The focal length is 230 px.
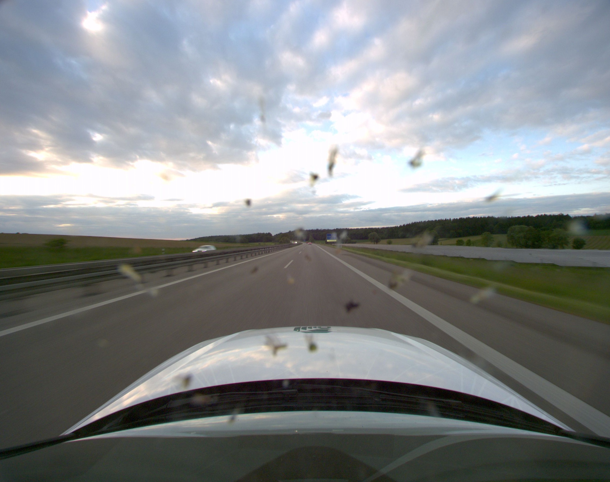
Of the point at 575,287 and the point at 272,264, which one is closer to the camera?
the point at 575,287

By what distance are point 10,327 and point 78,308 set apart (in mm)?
1251

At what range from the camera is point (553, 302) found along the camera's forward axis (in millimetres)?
5111

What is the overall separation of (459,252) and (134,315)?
9043cm

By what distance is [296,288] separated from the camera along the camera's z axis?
746 cm

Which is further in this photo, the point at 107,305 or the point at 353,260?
the point at 353,260

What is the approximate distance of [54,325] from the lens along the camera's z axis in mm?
4374

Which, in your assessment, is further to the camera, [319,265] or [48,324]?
[319,265]

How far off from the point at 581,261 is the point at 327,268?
216ft

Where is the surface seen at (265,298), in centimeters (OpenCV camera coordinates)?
(-117, 156, 611)

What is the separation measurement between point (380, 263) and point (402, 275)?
15.8 feet

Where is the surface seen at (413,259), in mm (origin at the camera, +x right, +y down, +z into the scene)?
(7405, 1379, 16201)

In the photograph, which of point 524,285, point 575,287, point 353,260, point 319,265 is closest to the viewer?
point 575,287

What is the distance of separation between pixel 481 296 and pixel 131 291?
1043 centimetres

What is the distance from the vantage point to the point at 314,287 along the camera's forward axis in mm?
7533

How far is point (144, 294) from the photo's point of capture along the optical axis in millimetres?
6915

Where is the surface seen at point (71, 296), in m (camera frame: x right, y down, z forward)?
(-7.55, 1.78, 7.25)

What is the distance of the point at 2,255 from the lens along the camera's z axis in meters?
21.9

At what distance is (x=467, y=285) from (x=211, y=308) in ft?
25.3

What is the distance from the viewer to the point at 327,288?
733 centimetres

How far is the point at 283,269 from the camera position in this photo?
1289 cm

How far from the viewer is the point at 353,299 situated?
585cm

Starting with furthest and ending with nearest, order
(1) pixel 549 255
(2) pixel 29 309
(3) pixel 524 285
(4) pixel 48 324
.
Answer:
(1) pixel 549 255 → (3) pixel 524 285 → (2) pixel 29 309 → (4) pixel 48 324
